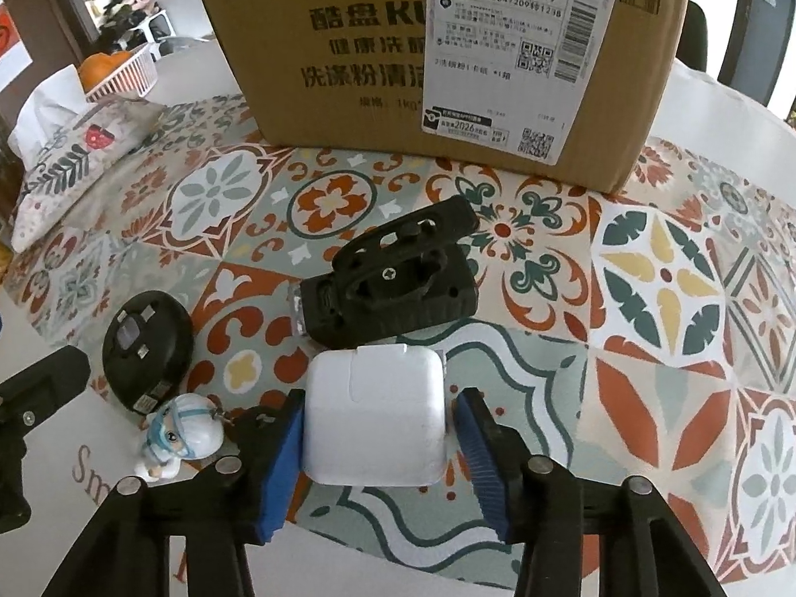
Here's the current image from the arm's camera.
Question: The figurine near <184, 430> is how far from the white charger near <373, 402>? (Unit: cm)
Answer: 7.3 cm.

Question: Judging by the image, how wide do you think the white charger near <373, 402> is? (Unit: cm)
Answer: 4.0 cm.

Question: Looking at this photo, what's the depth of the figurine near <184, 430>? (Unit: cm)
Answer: 10.9 cm.

